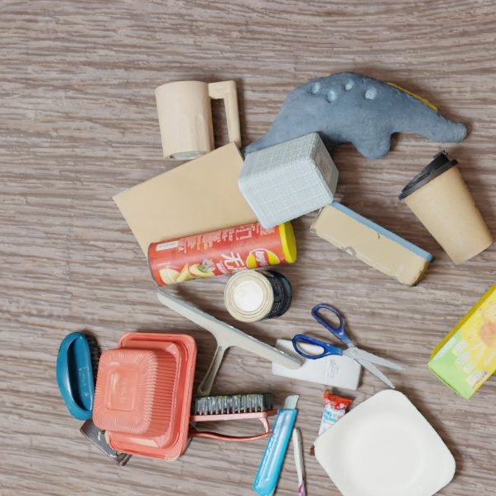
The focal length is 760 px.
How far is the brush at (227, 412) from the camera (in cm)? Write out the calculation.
Edges: (190, 416), (277, 412)
Actual span across the view ≈ 12.8 cm
Span in pixels = √((277 − 190)² + (416 − 412)²) = 87 px
Depth = focal length × actual span / span in pixels = 760 × 12.8 / 87 = 111.8 cm
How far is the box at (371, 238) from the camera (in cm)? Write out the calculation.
Edges: (318, 214), (423, 272)
Actual span across the view ≈ 17.0 cm
Span in pixels = √((423 − 318)² + (272 − 214)²) = 120 px
Depth = focal length × actual span / span in pixels = 760 × 17.0 / 120 = 107.7 cm
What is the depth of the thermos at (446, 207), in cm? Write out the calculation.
Edges: (420, 171), (487, 248)
Actual span across the view ≈ 14.0 cm
Span in pixels = √((487 − 420)² + (248 − 171)²) = 102 px
Depth = focal length × actual span / span in pixels = 760 × 14.0 / 102 = 104.3 cm
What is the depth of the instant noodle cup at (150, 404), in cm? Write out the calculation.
Edges: (144, 332), (144, 456)
Actual span across the view ≈ 18.4 cm
Span in pixels = 456 − 332 = 124 px
Depth = focal length × actual span / span in pixels = 760 × 18.4 / 124 = 112.8 cm
